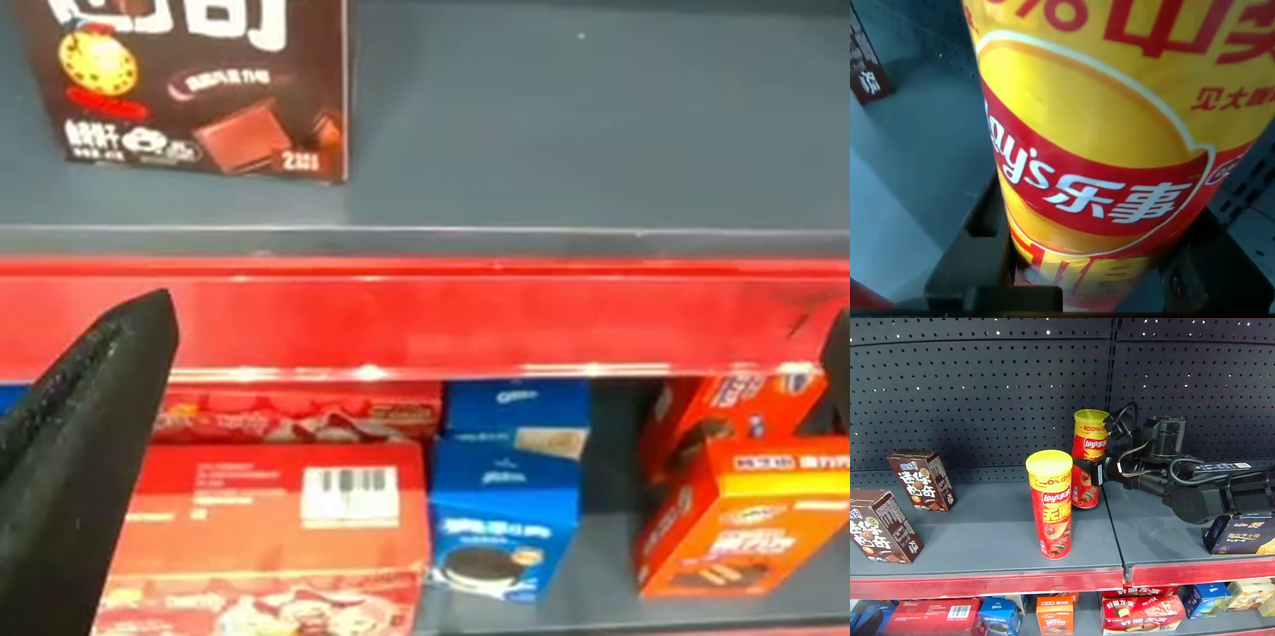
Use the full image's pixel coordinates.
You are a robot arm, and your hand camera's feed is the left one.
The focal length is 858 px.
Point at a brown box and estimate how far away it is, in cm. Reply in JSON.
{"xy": [169, 34], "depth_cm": 22.2}
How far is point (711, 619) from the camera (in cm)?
64.0
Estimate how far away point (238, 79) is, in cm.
23.3
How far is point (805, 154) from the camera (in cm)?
29.9
